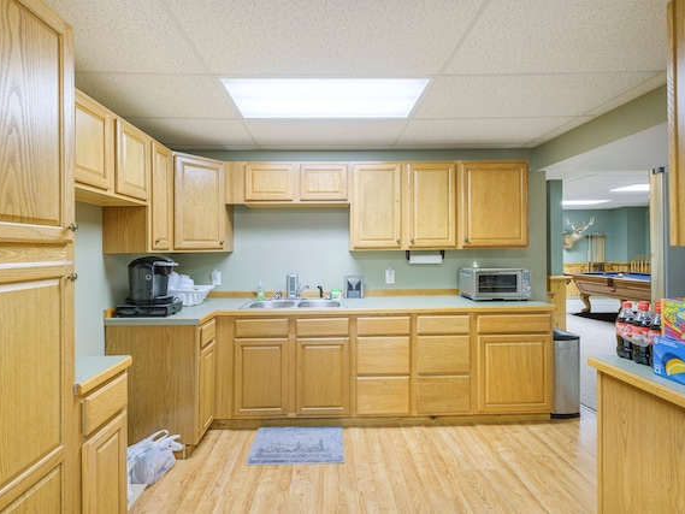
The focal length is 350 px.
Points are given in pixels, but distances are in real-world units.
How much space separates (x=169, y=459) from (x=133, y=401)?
466 millimetres

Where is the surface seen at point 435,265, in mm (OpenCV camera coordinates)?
(905, 83, 3504)

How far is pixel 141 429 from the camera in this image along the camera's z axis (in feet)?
7.74

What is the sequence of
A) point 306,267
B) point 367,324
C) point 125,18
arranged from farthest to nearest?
1. point 306,267
2. point 367,324
3. point 125,18

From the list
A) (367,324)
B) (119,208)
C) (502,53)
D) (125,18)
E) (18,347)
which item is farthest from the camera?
(367,324)

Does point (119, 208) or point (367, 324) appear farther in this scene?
point (367, 324)

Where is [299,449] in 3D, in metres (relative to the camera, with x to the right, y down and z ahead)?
(-0.31, 1.36, 2.48)

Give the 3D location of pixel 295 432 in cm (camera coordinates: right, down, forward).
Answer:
(-37, 136, 272)

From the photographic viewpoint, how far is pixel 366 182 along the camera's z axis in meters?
3.11

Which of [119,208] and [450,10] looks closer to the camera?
[450,10]

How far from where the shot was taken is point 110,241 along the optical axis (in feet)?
7.72

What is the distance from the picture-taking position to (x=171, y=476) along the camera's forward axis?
2.19 m

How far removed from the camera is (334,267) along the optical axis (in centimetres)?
342

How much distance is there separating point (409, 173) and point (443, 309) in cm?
121

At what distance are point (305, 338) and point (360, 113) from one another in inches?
69.0

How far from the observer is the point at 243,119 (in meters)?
2.55

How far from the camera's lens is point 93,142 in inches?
69.8

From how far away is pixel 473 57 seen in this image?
180 centimetres

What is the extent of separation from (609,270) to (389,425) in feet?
31.7

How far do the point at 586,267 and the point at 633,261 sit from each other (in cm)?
98

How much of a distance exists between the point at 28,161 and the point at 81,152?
0.78 metres

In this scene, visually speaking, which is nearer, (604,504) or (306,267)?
(604,504)

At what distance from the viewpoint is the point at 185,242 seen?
2.78 meters
